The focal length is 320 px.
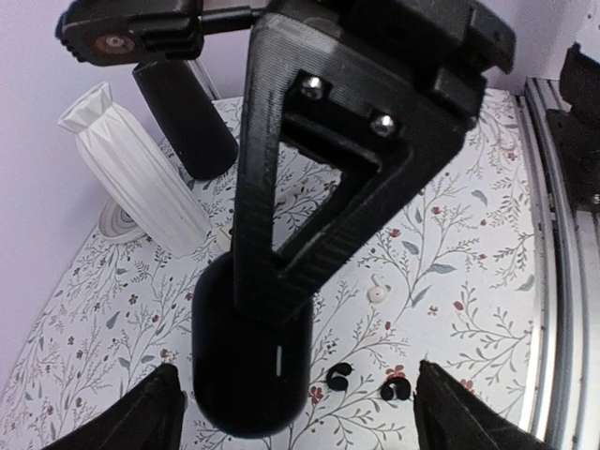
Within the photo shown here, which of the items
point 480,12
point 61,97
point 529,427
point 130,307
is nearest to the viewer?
point 480,12

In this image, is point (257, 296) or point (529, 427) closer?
point (257, 296)

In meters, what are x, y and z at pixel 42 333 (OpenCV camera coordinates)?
(-0.448, 0.197, 0.415)

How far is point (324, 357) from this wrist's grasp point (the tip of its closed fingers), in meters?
0.202

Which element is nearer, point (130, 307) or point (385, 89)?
point (385, 89)

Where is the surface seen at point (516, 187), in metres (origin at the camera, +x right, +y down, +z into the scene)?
(0.263, -0.041, 0.322)

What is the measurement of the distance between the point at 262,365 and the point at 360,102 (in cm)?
7.8

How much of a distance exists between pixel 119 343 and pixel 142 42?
39.1 cm

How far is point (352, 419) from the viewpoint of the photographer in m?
0.235

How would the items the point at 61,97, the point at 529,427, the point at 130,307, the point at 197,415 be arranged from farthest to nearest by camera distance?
the point at 61,97 > the point at 130,307 > the point at 197,415 > the point at 529,427

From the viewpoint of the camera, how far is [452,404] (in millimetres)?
67

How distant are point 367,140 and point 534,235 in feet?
1.004

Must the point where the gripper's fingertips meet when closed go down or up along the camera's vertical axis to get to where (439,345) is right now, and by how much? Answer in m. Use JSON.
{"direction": "down", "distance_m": 0.059}

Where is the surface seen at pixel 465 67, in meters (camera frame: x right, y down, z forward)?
(0.046, -0.042, 0.072)

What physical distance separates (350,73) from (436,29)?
0.98 inches

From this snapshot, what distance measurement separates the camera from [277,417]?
0.289ft

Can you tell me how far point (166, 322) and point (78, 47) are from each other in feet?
1.112

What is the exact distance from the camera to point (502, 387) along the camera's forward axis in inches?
8.15

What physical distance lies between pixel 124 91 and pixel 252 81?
0.649m

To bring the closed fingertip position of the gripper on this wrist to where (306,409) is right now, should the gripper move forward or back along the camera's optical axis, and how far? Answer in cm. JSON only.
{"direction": "forward", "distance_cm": 15.9}

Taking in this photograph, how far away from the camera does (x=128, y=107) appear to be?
0.583 meters

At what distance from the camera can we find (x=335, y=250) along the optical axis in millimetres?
87

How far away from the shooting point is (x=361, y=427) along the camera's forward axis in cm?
22.9

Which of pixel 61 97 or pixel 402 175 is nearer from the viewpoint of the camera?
pixel 402 175

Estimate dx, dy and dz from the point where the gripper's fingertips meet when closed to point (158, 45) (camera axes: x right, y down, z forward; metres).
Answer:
(-0.051, -0.116, 0.004)

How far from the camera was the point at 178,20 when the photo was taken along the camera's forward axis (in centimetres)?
8.6

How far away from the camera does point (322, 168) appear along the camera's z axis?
44.5 cm
